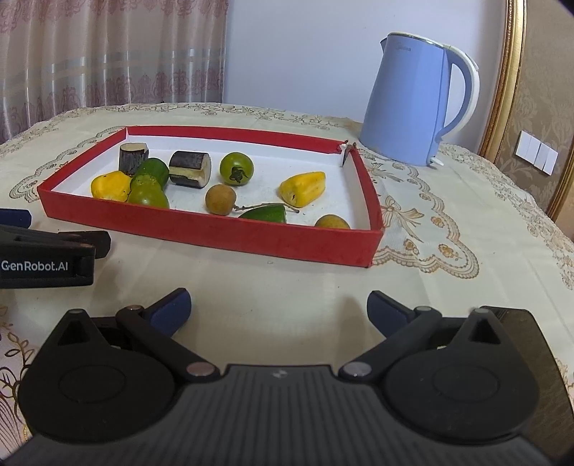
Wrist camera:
Measure the straight-line distance from the stem located at [296, 211] to the yellow fruit located at [112, 186]. In inches, please.
=> 6.8 in
I'm about to grab the green tomato located at [236, 167]. How wide is it in inches?
=> 1.3 in
In three-dimensional space, how far apart are the blue kettle located at [403, 125] and the green tomato located at [236, 167] in inches?
=> 12.1 in
